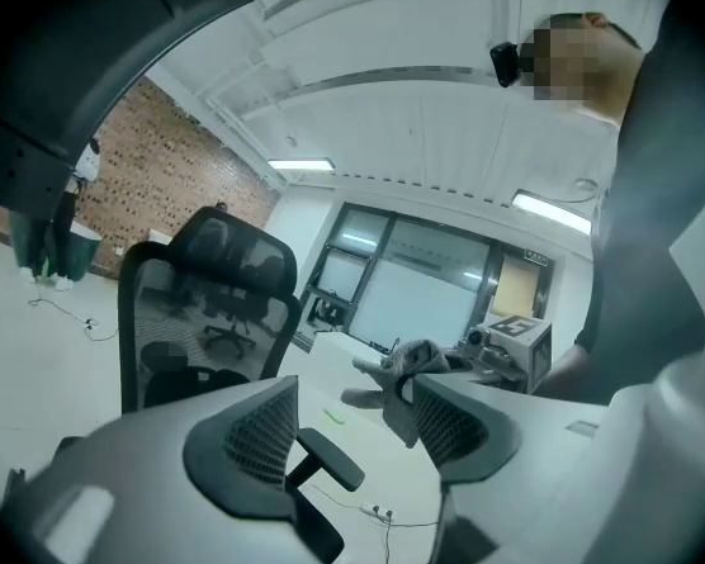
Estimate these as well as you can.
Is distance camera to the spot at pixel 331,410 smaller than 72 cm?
nope
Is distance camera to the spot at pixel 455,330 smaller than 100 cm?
nope
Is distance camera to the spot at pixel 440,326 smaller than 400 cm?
yep
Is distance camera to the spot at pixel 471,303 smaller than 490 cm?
yep
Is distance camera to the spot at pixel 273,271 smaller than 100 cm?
yep
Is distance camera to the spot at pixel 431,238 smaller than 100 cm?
nope
